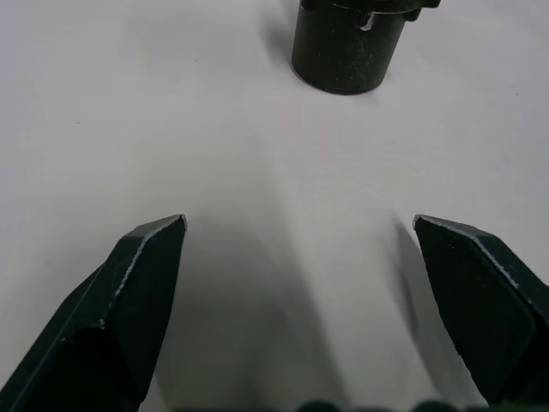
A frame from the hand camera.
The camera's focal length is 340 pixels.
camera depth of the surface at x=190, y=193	4 inches
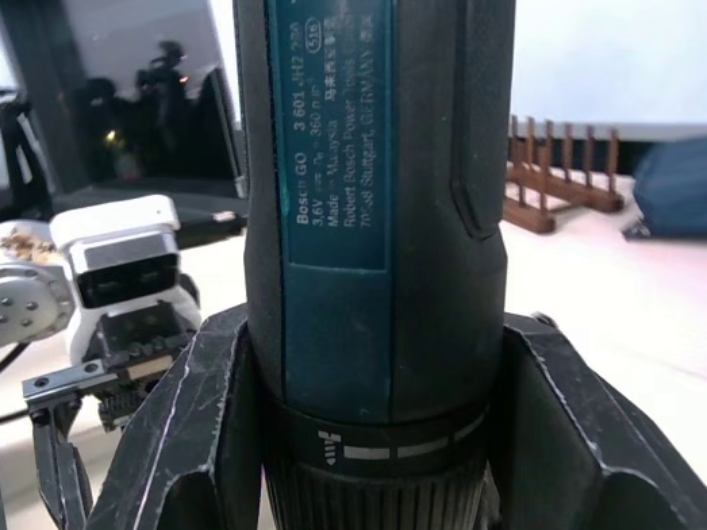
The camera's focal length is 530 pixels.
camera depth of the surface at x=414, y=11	2 inches
